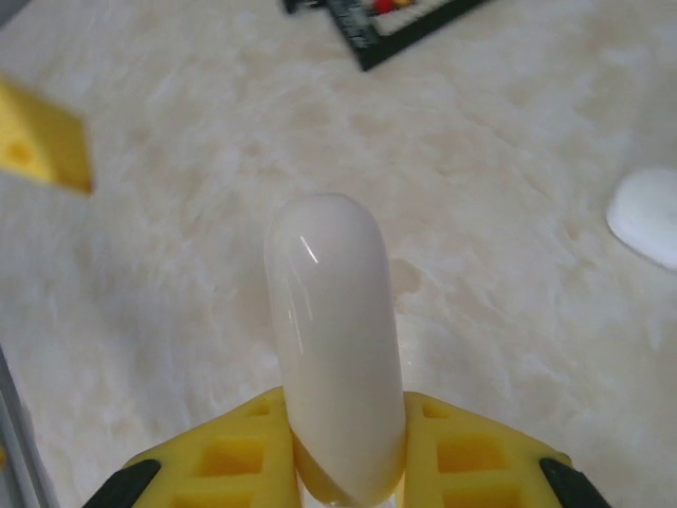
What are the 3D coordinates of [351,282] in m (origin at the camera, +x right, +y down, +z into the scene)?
(0.002, 0.004, 0.065)

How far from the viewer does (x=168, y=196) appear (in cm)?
33.3

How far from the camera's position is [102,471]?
282 mm

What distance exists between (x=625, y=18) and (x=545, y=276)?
0.18 m

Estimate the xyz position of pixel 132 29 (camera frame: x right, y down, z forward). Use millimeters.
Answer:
(-202, -225, 404)

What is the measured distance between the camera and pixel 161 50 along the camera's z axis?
1.262 feet

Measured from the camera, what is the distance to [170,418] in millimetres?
280

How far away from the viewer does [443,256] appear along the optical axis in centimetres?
26.0

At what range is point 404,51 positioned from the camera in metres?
0.31

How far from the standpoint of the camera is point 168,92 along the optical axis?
14.42 inches

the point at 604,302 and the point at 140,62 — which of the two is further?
the point at 140,62

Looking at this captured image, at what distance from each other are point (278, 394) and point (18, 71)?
0.53 m

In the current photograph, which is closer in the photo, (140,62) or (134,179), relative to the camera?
(134,179)

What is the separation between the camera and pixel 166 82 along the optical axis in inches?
14.60

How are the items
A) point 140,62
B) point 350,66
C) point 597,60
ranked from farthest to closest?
point 140,62
point 350,66
point 597,60

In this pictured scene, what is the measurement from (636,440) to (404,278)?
14.5 centimetres

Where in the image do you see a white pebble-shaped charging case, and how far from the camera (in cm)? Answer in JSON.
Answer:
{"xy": [333, 339], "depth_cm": 6.5}

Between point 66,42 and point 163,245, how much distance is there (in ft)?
0.92
